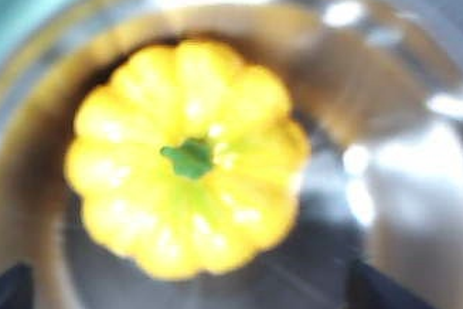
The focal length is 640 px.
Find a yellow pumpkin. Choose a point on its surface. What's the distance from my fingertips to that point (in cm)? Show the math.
Where the fingertips would meet: pixel (192, 283), depth: about 12.3 cm
Yellow pumpkin: pixel (187, 155), depth: about 18.8 cm
Ahead = object depth - fingertip depth = 18.8 - 12.3 = 6.5 cm
Right of the fingertips: about -0.1 cm
Down from the fingertips: about -2.2 cm
Distance = sqrt(ahead^2 + right^2 + down^2) = sqrt(6.5^2 + (-0.1)^2 + (-2.2)^2) = 6.9 cm
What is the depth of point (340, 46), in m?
0.179
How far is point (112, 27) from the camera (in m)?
0.173
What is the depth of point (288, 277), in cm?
24.1
